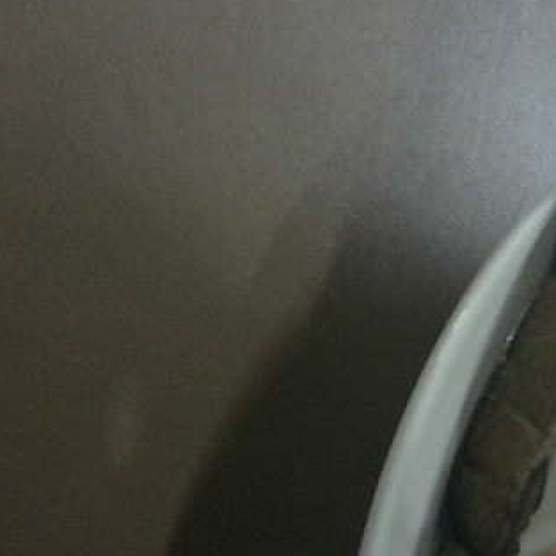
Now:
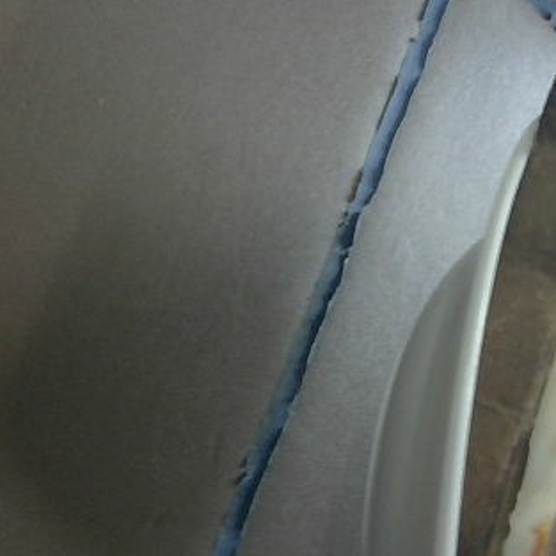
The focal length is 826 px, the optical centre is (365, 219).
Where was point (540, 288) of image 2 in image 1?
moved
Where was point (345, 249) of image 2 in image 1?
out of view
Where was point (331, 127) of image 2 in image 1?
out of view
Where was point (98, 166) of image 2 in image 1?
[409, 11]
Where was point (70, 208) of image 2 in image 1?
[384, 60]
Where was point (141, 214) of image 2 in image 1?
[449, 69]
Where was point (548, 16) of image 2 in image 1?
out of view
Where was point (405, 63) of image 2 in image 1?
out of view
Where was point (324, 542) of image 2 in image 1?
out of view
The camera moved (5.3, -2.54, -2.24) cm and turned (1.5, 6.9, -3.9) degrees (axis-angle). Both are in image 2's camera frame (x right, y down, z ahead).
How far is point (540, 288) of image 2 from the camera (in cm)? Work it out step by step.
Match in image 1: it moved, so can't triangulate
Estimated depth: about 15.3 cm
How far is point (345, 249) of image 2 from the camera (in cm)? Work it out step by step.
Match in image 1: out of view, so can't triangulate
Estimated depth: about 25.1 cm
